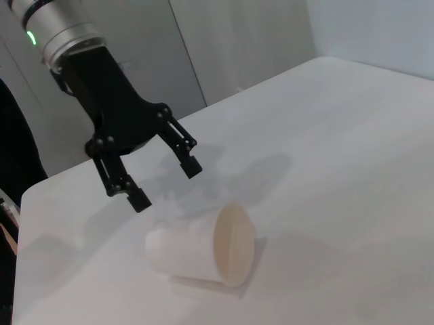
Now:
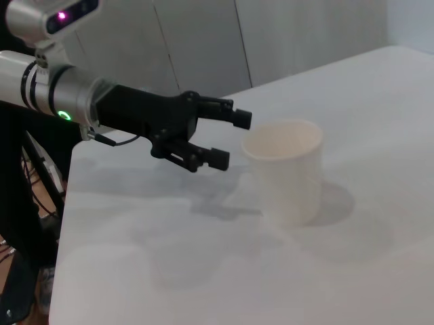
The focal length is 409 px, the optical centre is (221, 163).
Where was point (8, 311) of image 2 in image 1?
out of view
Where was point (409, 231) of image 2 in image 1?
[342, 238]
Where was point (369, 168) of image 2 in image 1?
[305, 180]
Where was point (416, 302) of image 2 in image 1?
[351, 307]
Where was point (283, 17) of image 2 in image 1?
[224, 33]
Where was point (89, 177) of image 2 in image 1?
[40, 223]
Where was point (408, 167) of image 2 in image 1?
[339, 175]
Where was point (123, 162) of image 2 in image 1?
[74, 203]
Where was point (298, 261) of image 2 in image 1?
[245, 282]
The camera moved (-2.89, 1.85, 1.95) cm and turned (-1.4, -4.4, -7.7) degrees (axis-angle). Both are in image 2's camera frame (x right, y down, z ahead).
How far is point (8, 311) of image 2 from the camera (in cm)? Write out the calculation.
Match in image 1: out of view, so can't triangulate
Estimated depth: about 139.4 cm
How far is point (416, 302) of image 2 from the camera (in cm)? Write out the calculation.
Match in image 1: (351, 307)
Lens distortion: small
Without the rotation = (351, 307) rotated by (1.4, 4.4, 7.7) degrees = (365, 318)
Parallax in x = 365 - 416 = -51 px
Pixels from centre = 365 - 221 = 144 px
Depth = (focal length * move right - pixels from centre * move ahead) / parallax = (409 * (-2.89) - 144 * 1.95) / (-51) = (-1182.01 - 280.8) / (-51) = -1462.81 / (-51) = 28.7 cm
